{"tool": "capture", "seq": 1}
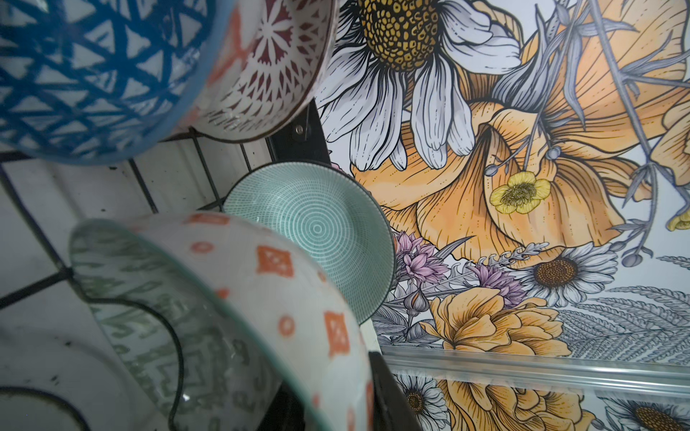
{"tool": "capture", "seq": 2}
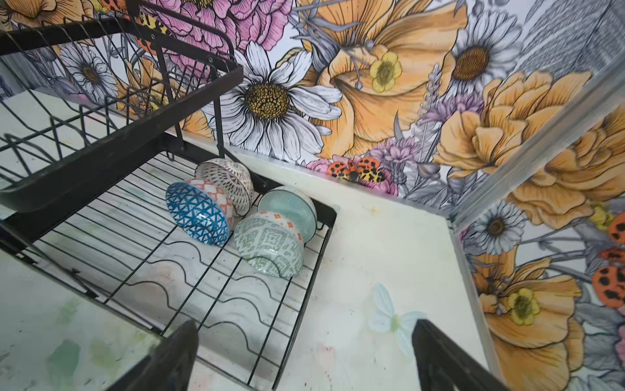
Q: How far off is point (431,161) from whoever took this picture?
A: 52.8 centimetres
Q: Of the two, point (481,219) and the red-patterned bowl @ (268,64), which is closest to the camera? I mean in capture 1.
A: the red-patterned bowl @ (268,64)
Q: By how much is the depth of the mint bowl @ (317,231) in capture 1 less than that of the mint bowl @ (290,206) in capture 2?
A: 20.0 centimetres
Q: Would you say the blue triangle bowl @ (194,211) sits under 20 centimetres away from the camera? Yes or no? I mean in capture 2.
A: no
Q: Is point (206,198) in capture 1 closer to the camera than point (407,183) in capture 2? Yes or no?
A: yes
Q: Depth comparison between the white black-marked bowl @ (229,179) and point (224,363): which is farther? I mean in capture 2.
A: the white black-marked bowl @ (229,179)
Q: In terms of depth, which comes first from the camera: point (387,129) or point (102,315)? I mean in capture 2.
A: point (102,315)
